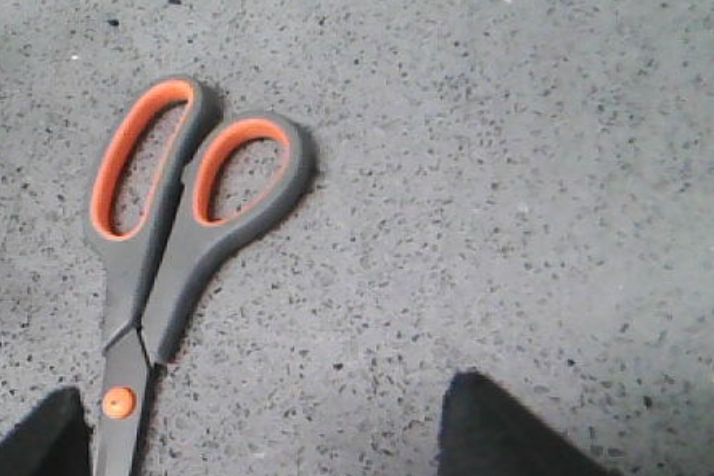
Query: hand lined up w/ the scissors to within 1.3 in?
Result: No.
Query: Depth reading at the scissors (inches)? Leave out the unit.
Result: 10.2
